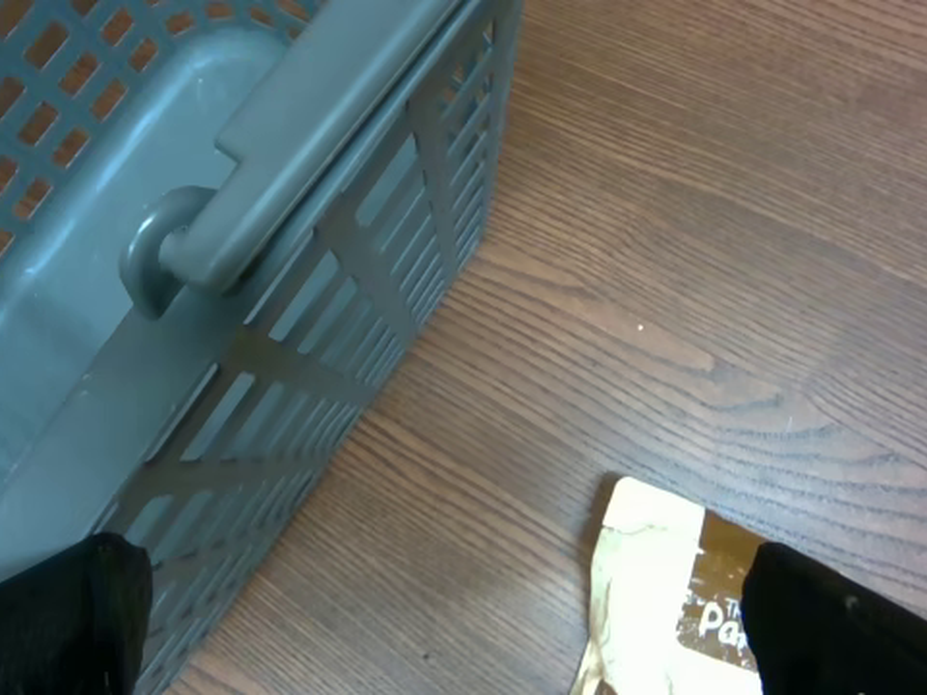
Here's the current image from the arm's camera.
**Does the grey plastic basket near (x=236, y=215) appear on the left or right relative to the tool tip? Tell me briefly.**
Left, judging by the image.

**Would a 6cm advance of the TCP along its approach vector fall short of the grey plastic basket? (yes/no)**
no

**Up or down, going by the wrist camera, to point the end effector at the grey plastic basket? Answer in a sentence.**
The answer is up.

